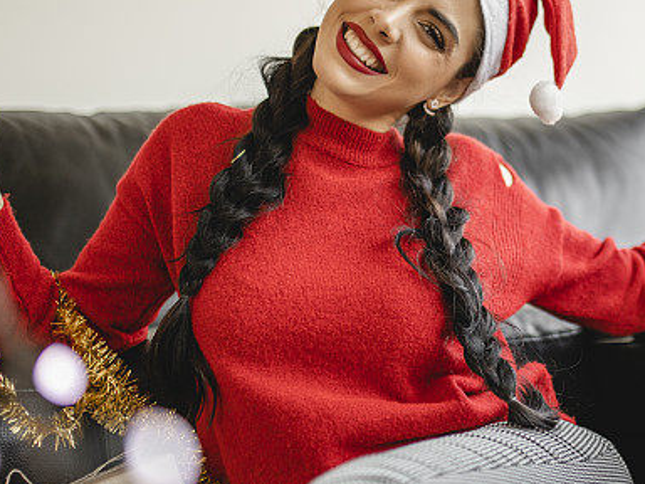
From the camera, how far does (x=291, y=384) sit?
106 centimetres

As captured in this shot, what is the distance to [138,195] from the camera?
1.23 meters

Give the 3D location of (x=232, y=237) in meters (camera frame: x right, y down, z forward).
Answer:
(-0.10, 0.00, 1.10)

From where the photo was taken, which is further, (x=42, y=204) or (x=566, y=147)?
(x=566, y=147)

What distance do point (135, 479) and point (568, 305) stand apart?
0.61 m

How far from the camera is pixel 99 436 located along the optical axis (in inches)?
45.3

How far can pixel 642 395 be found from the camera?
1.28 m

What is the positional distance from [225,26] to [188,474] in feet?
3.69

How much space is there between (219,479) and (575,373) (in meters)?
0.57

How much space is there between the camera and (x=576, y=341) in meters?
1.42

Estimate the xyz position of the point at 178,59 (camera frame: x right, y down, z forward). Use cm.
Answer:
(-28, -37, 199)

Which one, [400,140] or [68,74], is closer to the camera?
[400,140]

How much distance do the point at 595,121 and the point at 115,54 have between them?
3.17ft

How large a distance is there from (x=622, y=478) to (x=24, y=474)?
2.16 ft

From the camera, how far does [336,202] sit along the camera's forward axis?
1.15m

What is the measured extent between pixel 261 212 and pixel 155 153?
0.18 m

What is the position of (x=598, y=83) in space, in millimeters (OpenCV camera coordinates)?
(684, -395, 2308)

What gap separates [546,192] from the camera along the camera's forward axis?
174 centimetres

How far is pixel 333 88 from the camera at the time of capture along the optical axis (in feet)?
3.71

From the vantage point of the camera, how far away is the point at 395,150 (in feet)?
4.03

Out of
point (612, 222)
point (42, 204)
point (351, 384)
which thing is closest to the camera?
point (351, 384)

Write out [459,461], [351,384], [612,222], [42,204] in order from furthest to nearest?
[612,222], [42,204], [351,384], [459,461]
